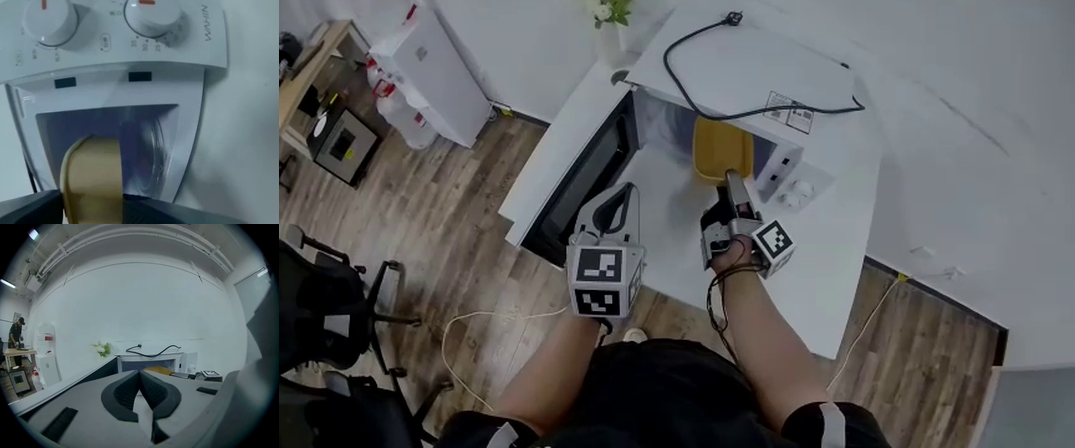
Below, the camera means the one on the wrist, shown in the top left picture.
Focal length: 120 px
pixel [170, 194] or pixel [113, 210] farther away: Pixel [170, 194]
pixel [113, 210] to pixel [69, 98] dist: 12.2 cm
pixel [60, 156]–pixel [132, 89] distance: 14.6 cm
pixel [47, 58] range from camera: 8.6 cm
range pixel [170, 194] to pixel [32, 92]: 30.6 cm
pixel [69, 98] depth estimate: 12.7 cm
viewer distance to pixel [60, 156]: 15.7 cm
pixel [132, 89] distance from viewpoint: 14.9 cm
